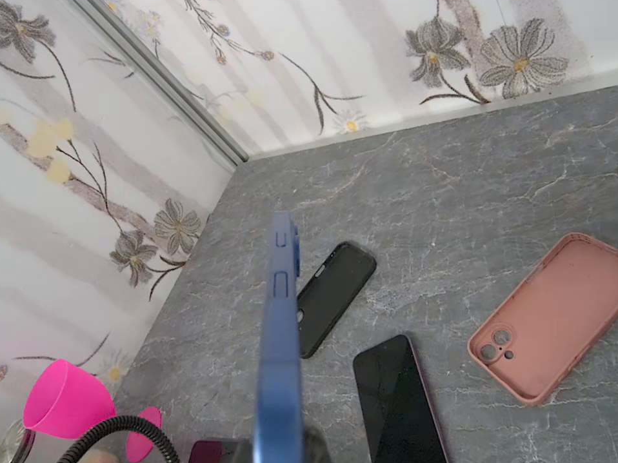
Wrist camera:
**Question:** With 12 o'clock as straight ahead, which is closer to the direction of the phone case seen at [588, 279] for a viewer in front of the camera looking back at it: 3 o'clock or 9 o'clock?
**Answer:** 9 o'clock

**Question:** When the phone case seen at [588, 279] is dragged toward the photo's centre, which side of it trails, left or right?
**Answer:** right

